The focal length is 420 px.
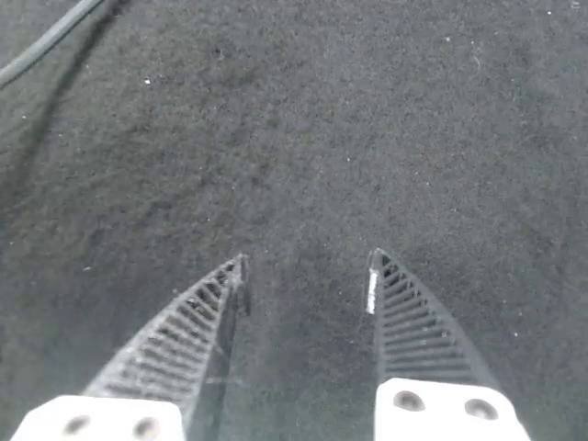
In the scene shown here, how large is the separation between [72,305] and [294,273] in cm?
8.0

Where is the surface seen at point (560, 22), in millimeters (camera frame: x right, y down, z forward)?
(115, -81, 175)

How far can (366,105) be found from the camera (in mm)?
167

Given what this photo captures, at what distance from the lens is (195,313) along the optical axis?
0.335ft

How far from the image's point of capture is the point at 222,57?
0.169 meters

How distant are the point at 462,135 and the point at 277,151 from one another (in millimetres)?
73

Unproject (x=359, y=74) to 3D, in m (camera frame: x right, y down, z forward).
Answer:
(0.029, -0.056, 0.169)

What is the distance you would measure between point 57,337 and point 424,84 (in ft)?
0.549

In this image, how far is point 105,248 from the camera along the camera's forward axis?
15.3 cm

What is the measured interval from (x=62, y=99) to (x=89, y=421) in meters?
0.133

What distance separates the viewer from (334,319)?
0.149 metres

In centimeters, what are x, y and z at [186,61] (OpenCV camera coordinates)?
(-4.1, -6.2, 16.9)

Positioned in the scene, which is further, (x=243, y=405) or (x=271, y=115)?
(x=271, y=115)

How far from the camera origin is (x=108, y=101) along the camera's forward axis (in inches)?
6.47

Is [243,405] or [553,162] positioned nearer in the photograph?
[243,405]

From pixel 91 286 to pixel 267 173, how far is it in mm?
76

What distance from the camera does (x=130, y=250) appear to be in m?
0.153

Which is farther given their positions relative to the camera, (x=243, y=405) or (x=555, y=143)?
(x=555, y=143)

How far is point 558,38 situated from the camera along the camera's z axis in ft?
0.571

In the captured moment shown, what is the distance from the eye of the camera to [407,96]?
0.550ft

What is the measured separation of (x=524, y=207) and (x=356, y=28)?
9.7 centimetres
